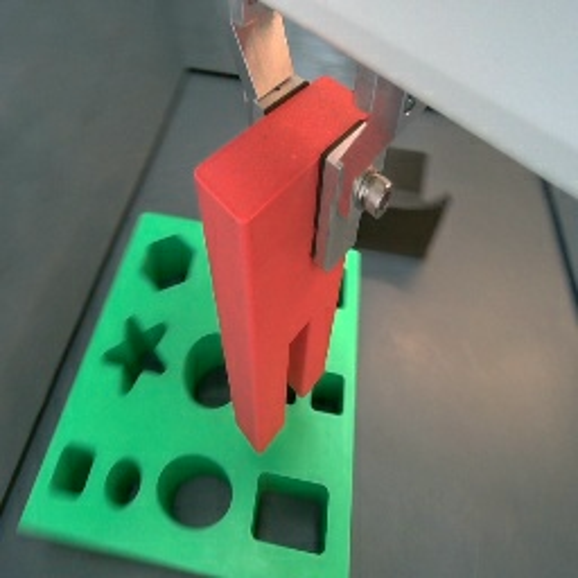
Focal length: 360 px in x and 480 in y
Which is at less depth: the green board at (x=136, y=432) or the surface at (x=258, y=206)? surface at (x=258, y=206)
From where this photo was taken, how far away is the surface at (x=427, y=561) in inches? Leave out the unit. 11.1
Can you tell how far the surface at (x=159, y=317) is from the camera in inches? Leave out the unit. 12.4
